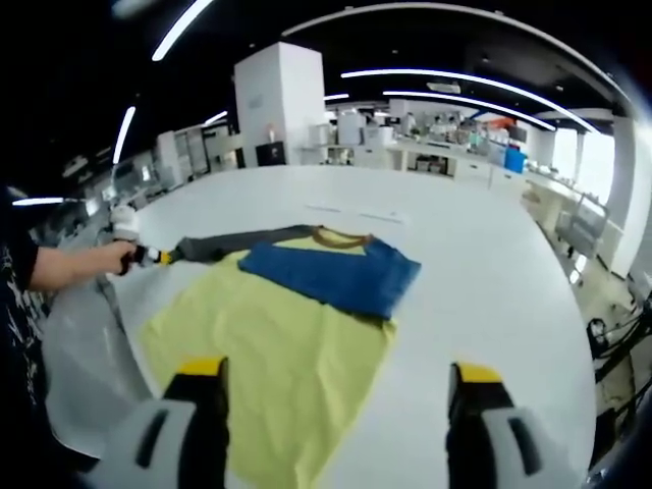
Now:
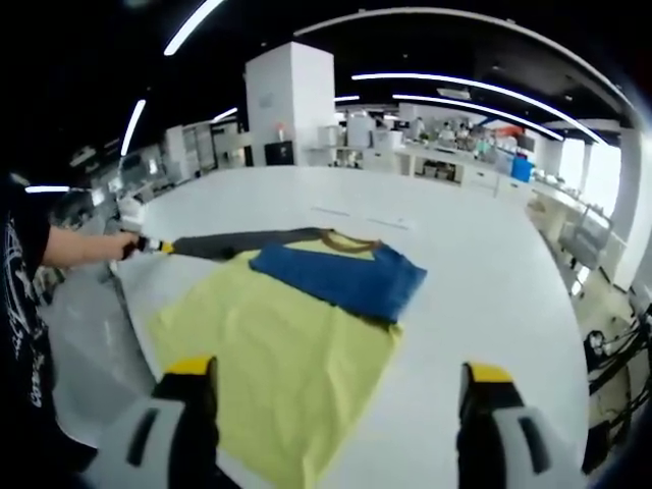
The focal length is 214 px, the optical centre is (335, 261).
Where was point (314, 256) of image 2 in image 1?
[304, 253]
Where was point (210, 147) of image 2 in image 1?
[202, 151]
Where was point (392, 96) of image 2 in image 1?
[382, 92]
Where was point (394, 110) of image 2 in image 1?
[385, 106]
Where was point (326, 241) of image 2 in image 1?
[316, 238]
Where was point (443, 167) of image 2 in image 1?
[436, 161]
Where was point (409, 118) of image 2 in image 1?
[399, 114]
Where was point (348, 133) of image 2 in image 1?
[339, 131]
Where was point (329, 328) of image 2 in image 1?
[320, 327]
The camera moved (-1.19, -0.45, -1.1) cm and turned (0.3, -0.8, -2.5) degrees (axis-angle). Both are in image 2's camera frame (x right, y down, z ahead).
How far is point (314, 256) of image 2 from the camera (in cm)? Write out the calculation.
Same point in image 1: (304, 253)
Lens distortion: small
Corrected for the turn = (304, 253) rotated by (-0.3, 0.8, 2.5) degrees = (307, 253)
Disparity in x = 307 - 314 = -7 px, too small to triangulate
Estimated depth ≈ 41.7 cm
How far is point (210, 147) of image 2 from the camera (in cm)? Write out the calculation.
Same point in image 1: (202, 151)
Lens distortion: too large to triangulate
Estimated depth ≈ 437.5 cm
